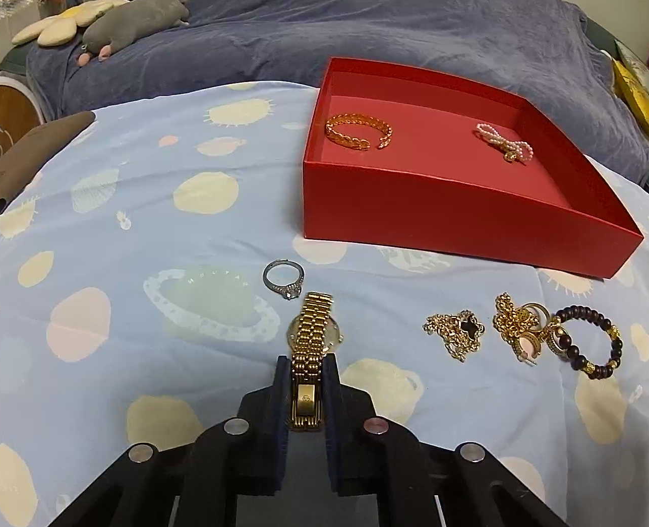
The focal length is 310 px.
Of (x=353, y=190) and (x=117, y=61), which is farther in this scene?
(x=117, y=61)

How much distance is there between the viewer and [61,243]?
0.529 feet

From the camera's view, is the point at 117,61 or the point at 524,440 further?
the point at 117,61

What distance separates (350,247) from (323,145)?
0.112 metres

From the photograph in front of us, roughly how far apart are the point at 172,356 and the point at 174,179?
139mm

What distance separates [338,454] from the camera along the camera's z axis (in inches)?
2.67

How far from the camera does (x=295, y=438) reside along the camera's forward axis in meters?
0.104

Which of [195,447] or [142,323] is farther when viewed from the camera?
[142,323]

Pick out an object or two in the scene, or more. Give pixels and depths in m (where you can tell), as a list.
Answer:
- brown case (25, 163)
- gold chain (457, 332)
- red box (459, 213): 0.148 m
- blue blanket (384, 17)
- gold watch (314, 327): 0.131 m
- gold bangle (358, 133)

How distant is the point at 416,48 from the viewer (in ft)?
2.098

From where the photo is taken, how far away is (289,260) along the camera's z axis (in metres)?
0.160

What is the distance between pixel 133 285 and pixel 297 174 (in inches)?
5.09

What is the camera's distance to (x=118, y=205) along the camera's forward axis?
18.5 cm

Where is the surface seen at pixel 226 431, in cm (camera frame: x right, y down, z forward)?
(-2.5, 4.3, 7.0)

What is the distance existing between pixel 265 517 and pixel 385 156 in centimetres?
24.3

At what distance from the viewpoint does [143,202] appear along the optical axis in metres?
0.187

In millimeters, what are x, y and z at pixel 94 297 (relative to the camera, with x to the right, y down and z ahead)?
(-126, 16, 137)

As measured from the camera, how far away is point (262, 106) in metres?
0.291
